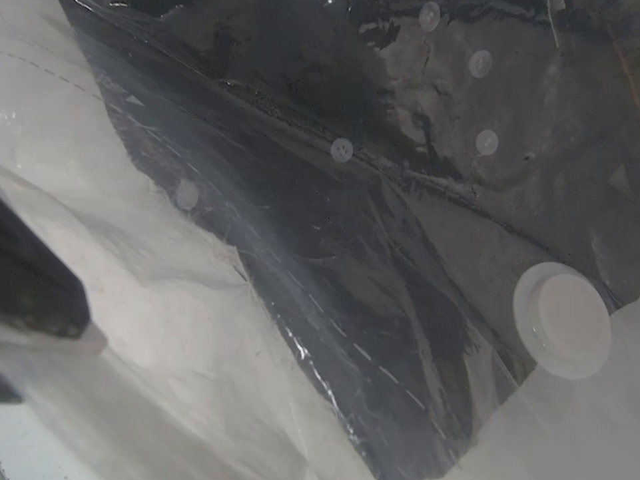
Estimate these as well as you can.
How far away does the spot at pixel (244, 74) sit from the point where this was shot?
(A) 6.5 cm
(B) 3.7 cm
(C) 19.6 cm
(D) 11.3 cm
C
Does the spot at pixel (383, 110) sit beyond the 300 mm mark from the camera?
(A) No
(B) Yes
A
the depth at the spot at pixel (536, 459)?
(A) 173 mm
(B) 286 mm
B
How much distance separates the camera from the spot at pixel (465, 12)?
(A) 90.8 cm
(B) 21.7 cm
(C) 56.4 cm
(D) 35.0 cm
B
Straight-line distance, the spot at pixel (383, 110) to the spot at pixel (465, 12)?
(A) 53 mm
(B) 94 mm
A
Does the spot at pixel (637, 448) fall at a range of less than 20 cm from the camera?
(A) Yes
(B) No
B
